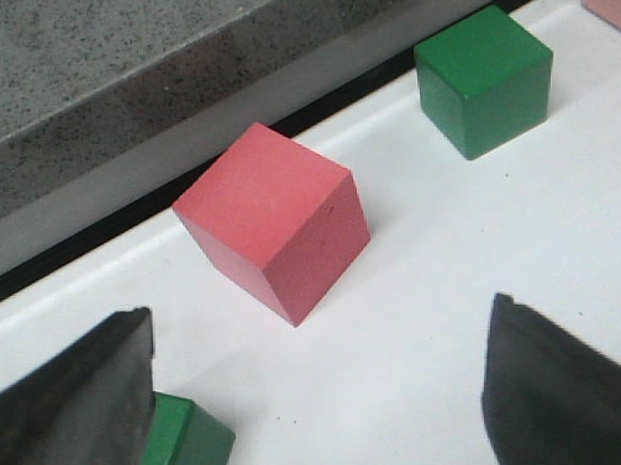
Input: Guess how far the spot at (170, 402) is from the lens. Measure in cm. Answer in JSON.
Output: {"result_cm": 23.4}
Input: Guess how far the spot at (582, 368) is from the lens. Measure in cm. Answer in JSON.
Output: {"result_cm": 8.5}
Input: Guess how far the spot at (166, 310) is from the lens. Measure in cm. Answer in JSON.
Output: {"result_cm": 31.5}
